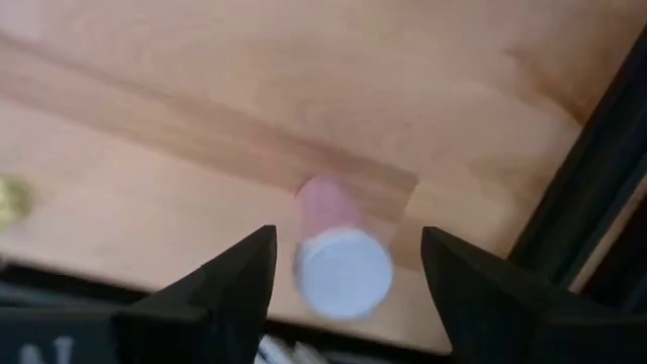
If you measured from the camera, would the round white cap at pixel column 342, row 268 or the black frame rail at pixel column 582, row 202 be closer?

The round white cap.

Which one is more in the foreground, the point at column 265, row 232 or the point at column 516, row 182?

The point at column 265, row 232.

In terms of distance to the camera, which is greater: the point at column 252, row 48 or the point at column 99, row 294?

The point at column 99, row 294.

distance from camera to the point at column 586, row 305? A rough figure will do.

Roughly 59 millimetres.

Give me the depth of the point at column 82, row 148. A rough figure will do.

Roughly 132 millimetres.

